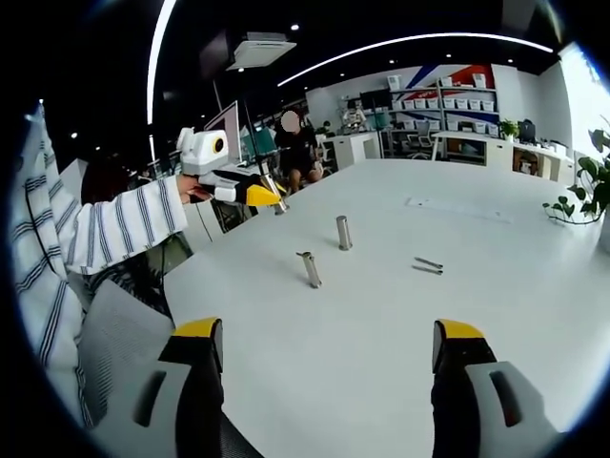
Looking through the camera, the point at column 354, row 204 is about 56.7 cm away.
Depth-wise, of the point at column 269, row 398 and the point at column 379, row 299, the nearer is the point at column 269, row 398.
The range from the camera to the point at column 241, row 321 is 27.4 cm.
